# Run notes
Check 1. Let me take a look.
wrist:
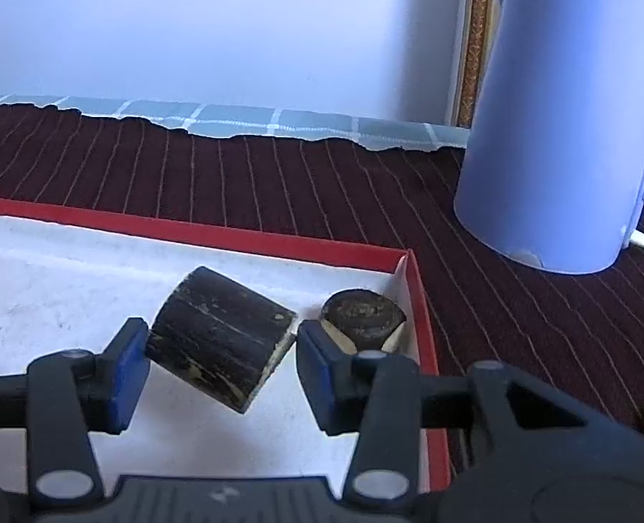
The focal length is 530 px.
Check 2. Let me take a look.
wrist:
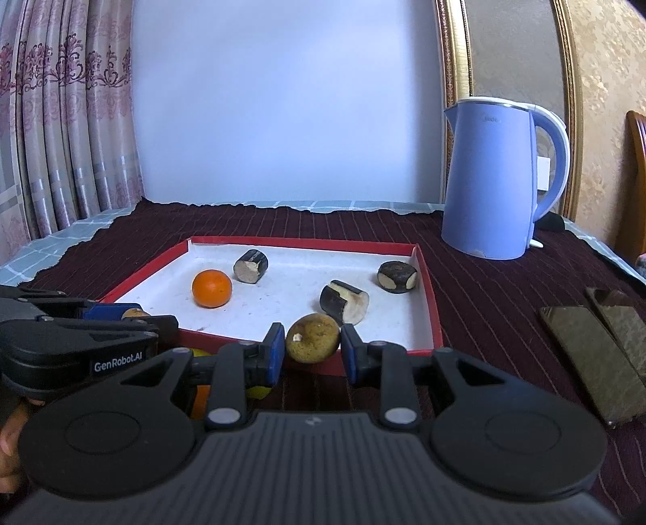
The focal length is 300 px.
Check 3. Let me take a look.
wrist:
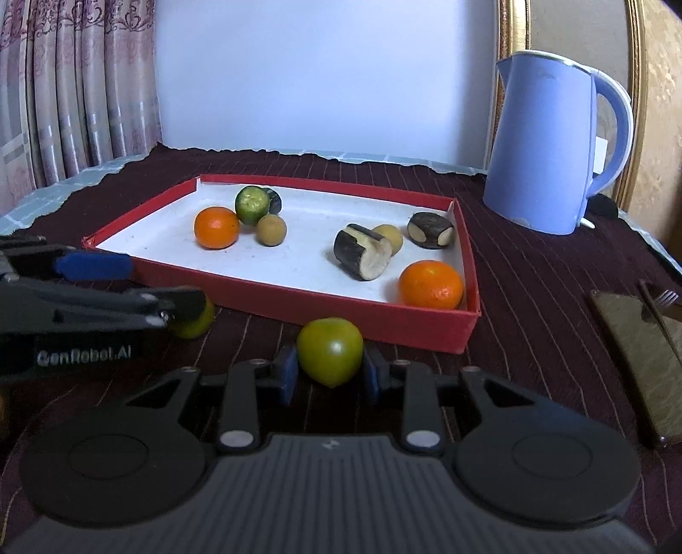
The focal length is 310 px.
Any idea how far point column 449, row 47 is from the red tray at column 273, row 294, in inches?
around 32.3 in
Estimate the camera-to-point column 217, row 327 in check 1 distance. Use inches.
around 5.0 in
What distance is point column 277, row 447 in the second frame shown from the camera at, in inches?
around 1.9 in
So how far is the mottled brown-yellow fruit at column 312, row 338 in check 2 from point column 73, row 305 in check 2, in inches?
around 6.4 in
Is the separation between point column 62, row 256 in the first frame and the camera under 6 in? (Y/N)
N
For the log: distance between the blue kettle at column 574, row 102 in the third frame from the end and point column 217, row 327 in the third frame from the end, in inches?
around 12.0 in
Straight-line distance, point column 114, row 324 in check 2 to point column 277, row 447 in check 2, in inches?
around 4.9 in
